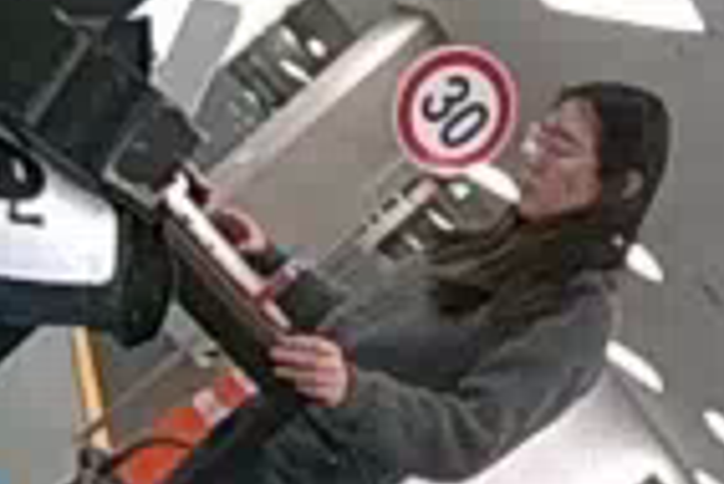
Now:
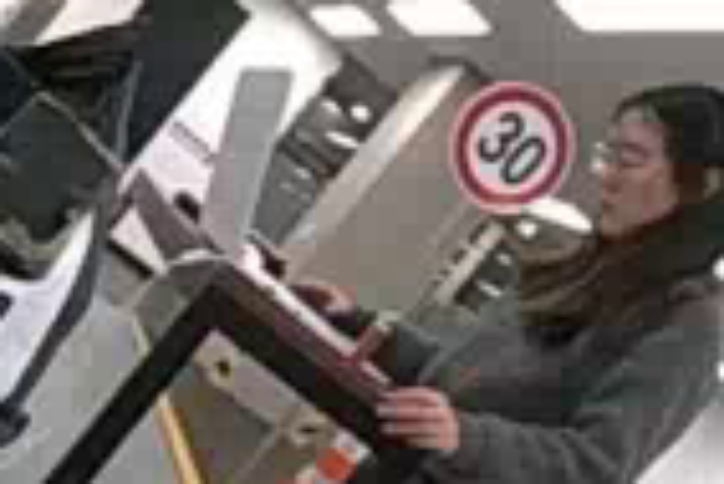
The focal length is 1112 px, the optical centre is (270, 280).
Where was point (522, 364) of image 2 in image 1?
[420, 327]
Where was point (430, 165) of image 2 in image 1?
[373, 113]
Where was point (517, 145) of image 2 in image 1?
[461, 108]
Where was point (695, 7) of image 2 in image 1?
[655, 2]
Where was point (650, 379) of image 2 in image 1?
[538, 361]
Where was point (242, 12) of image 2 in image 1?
out of view
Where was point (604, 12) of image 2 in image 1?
out of view
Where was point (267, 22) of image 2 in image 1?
out of view
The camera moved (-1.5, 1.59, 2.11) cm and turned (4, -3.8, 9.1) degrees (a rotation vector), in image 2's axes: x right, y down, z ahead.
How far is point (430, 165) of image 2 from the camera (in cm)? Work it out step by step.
Same point in image 1: (373, 113)
Lens distortion: small
Corrected for the turn = (373, 113) rotated by (-4, 3.8, -9.1) degrees = (425, 170)
Parallax in x = 425 - 430 = -5 px, too small to triangulate
Depth ≈ 564.0 cm
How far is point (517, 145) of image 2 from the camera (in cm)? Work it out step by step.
Same point in image 1: (461, 108)
Lens distortion: small
Corrected for the turn = (461, 108) rotated by (-4, 3.8, -9.1) degrees = (512, 151)
Parallax in y = 151 - 145 = 6 px, too small to triangulate
Depth ≈ 380.1 cm
